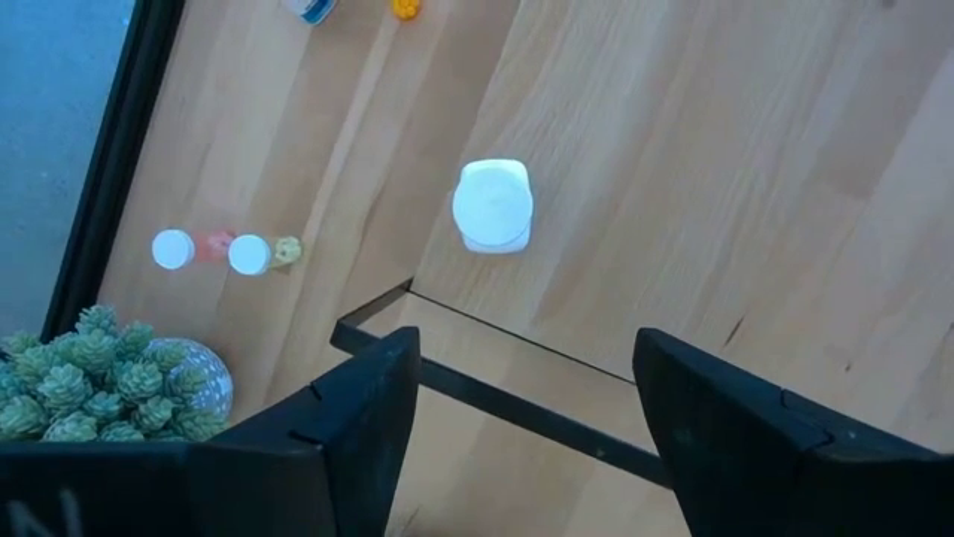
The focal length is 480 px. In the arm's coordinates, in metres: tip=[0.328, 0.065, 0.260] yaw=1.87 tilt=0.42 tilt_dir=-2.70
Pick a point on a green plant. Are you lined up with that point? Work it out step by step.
Green plant: at (103, 372)
Going straight down, the gripper lands at: (518, 323)
Error right in the image ≈ -0.258 m
Error up in the image ≈ -0.029 m
Image right, in the arm's axes = (cos(yaw), sin(yaw)) = (cos(1.87), sin(1.87)) = (-0.295, 0.956)
Image up, in the arm's axes = (-sin(yaw), cos(yaw)) = (-0.956, -0.295)
Move = error right · image right + error up · image up = -0.258 · (-0.295, 0.956) + (-0.029) · (-0.956, -0.295) = (0.104, -0.238) m
Target = tip + move = (0.328, 0.065) + (0.104, -0.238) = (0.432, -0.173) m
Distance to move = √(0.104² + (-0.238)²) = 0.260 m
Lined up (within 0.02 m)? 0.260 ≥ 0.02, so no
